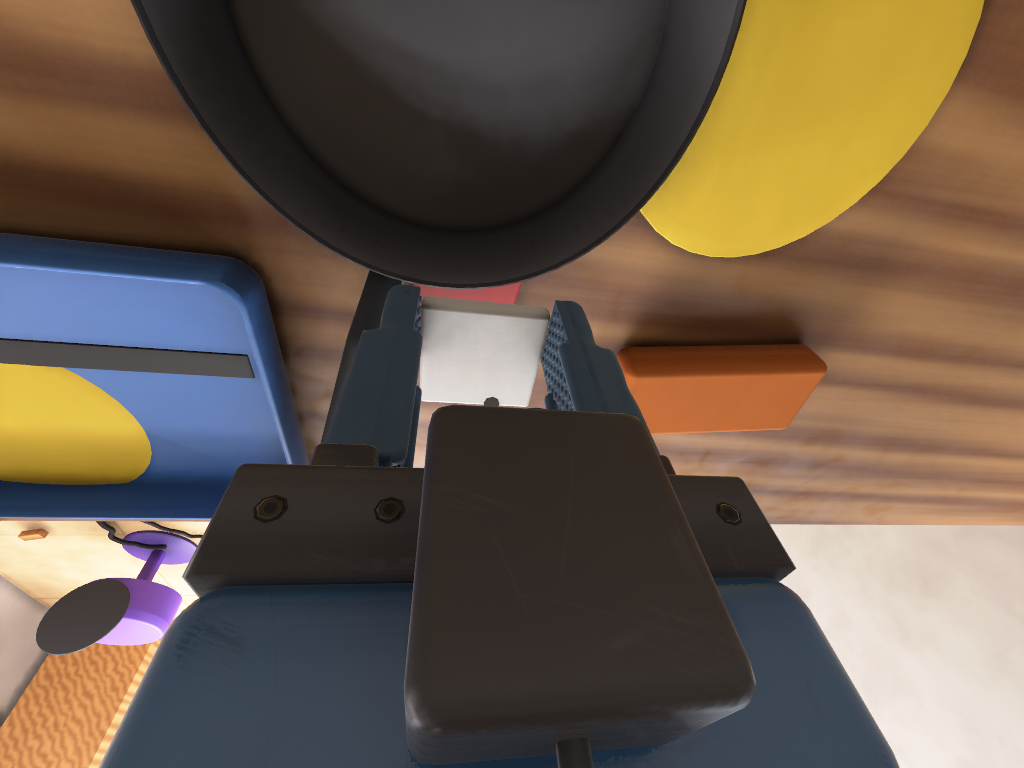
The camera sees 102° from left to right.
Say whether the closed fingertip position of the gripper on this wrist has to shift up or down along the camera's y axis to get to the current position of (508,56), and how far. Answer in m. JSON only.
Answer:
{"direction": "up", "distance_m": 0.100}

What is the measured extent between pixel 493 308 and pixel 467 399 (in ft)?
0.147

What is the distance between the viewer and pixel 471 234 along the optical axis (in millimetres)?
200

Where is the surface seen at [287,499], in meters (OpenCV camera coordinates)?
(-0.036, 0.018, 0.065)

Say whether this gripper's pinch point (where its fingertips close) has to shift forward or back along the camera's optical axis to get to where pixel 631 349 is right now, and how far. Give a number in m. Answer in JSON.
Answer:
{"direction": "forward", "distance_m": 0.100}

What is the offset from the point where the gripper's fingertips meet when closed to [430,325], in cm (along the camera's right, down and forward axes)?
(-2.0, 0.1, -0.5)

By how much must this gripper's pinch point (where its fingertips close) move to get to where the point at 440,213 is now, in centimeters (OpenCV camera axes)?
(-2.4, -5.8, 3.7)

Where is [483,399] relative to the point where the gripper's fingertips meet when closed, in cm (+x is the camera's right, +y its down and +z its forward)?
(-0.2, 2.9, 2.1)

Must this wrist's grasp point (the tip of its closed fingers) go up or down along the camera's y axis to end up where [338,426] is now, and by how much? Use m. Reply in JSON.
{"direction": "down", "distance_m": 0.032}

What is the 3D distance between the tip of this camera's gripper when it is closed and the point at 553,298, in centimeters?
8.9

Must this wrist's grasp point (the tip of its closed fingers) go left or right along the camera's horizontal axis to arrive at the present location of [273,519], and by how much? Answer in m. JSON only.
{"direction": "left", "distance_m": 0.026}

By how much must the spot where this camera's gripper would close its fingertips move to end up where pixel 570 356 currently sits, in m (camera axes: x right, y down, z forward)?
(0.028, 0.014, -0.031)

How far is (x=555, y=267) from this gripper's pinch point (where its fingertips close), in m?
0.049

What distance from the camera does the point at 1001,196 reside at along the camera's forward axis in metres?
0.217

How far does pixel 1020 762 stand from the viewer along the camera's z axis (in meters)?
1.153

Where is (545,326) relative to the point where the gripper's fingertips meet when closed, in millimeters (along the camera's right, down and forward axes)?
(23, 1, -1)

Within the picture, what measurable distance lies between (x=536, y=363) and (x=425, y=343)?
0.147 feet

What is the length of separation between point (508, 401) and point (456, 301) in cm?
5.1

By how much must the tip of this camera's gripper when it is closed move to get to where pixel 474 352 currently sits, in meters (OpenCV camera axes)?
(-0.005, 0.010, 0.004)

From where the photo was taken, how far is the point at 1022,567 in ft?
3.847
